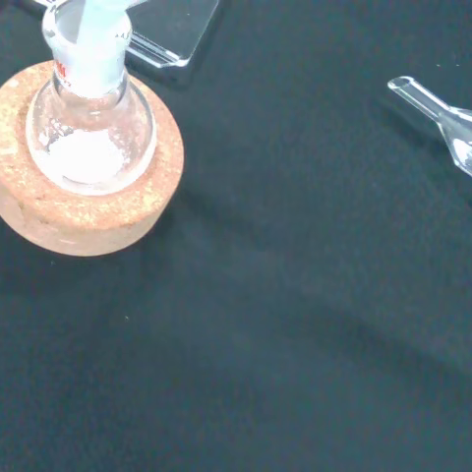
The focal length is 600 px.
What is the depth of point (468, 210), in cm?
33.6
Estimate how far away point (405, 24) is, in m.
0.39
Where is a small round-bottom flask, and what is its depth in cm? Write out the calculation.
Pixel: (89, 123)
Endpoints: (34, 97), (144, 97)
Size in pixels = 144 - 34 = 110 px
True size: about 4.1 cm
Depth = focal length * true size / size in pixels = 600 * 4.1 / 110 = 22.4 cm
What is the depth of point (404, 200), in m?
0.32
